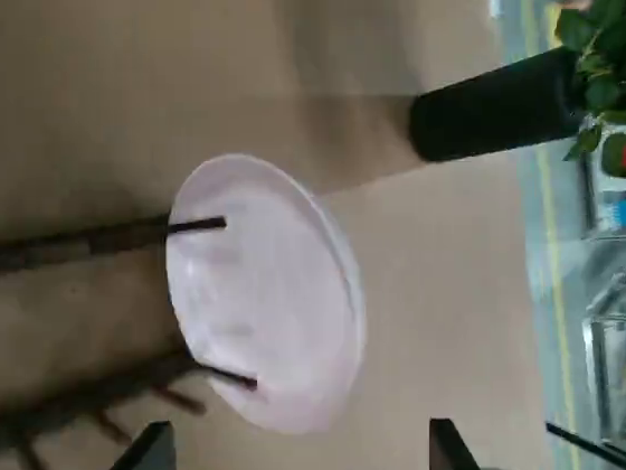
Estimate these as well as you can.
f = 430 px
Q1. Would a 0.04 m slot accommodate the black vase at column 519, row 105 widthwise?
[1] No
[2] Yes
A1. 1

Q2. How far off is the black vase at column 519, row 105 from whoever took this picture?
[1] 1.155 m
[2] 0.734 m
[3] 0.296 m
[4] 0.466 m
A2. 4

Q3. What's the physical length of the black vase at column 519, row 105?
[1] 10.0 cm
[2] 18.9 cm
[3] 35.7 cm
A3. 2

